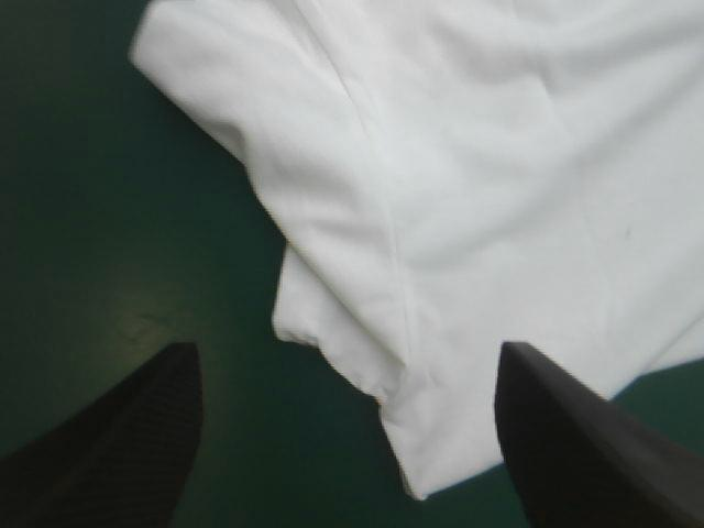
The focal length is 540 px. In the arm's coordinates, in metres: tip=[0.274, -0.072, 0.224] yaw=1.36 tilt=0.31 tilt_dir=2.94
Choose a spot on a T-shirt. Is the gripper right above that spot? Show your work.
T-shirt: at (475, 171)
Where the gripper would land: (351, 286)
Gap right in the image ≈ 0.060 m
Gap up in the image ≈ 0.054 m
Image right, in the arm's axes = (cos(yaw), sin(yaw)) = (cos(1.36), sin(1.36)) = (0.209, 0.978)
Image up, in the arm's axes = (-sin(yaw), cos(yaw)) = (-0.978, 0.209)
Move = gap right × image right + gap up × image up = 0.060 × (0.209, 0.978) + 0.054 × (-0.978, 0.209) = (-0.040, 0.070) m
Target = tip + move = (0.274, -0.072) + (-0.040, 0.070) = (0.234, -0.002) m
Distance to move = √((-0.040)² + 0.070²) = 0.081 m
Lined up (within 0.02 m)? 0.081 ≥ 0.02, so no
